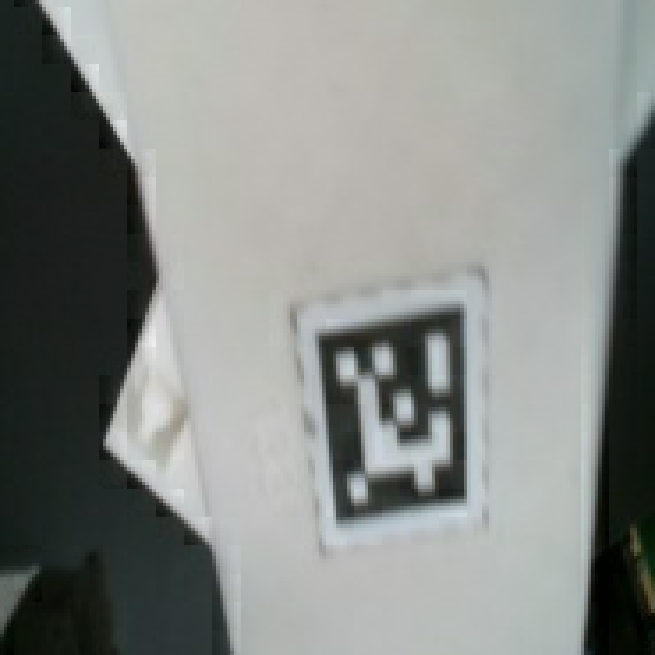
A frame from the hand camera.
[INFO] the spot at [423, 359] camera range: 0.075 meters
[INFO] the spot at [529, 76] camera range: 0.063 meters
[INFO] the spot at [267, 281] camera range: 0.070 meters
